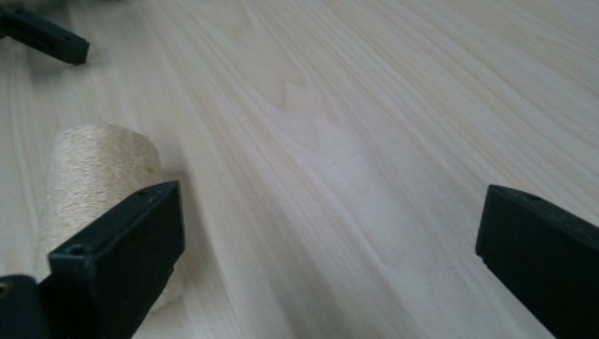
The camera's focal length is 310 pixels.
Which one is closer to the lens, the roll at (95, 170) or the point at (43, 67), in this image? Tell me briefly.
The nearer one is the roll at (95, 170).
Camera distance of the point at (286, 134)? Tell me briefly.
I'd say 18.4 cm.
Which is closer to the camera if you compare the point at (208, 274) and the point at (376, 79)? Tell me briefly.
That's the point at (208, 274).
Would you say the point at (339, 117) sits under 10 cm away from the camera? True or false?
false
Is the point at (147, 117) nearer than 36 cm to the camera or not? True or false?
true
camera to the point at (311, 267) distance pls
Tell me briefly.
Depth: 14.6 cm.
